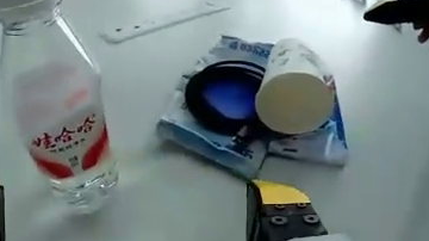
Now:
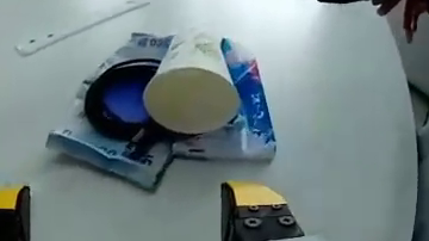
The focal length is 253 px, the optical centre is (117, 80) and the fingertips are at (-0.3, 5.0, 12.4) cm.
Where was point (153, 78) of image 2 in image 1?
[265, 80]
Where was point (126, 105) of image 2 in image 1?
[228, 102]
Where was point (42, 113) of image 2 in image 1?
[141, 101]
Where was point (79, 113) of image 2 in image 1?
[181, 105]
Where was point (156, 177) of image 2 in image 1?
[257, 171]
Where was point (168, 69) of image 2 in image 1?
[282, 73]
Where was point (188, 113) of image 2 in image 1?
[292, 115]
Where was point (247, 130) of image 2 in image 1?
[334, 136]
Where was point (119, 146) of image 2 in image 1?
[222, 139]
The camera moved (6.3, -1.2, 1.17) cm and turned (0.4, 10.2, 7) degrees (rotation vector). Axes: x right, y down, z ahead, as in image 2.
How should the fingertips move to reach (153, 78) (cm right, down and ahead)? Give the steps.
In image 1: (265, 80)
Lens distortion: too large to triangulate
Depth: about 18.5 cm
Right of the camera = (x - centre x) * depth / focal length = (153 - 117) * 18.5 / 253 = 2.6 cm
Down from the camera = (y - centre y) * depth / focal length = (78 - 80) * 18.5 / 253 = -0.1 cm
Offset = (right, down, depth) - fingertips = (2.6, -0.1, 18.5) - (-0.3, 5.0, 12.4) = (2.9, -5.1, 6.1) cm
Between the fingers? no
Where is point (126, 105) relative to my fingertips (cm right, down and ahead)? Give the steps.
In image 1: (228, 102)
Lens distortion: too large to triangulate
Depth: about 25.8 cm
Right of the camera = (x - centre x) * depth / focal length = (126 - 117) * 25.8 / 253 = 0.9 cm
Down from the camera = (y - centre y) * depth / focal length = (105 - 80) * 25.8 / 253 = 2.5 cm
Offset = (right, down, depth) - fingertips = (0.9, 2.5, 25.8) - (-0.3, 5.0, 12.4) = (1.2, -2.5, 13.4) cm
Between the fingers? no
